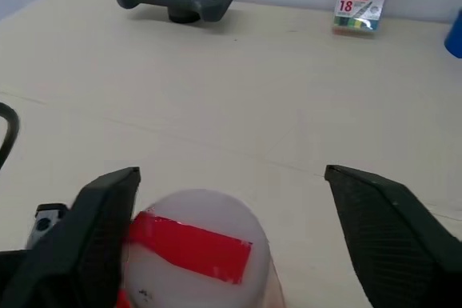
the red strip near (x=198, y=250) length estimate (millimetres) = 33
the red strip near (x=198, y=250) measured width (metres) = 0.011
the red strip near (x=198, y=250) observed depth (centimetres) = 8.1
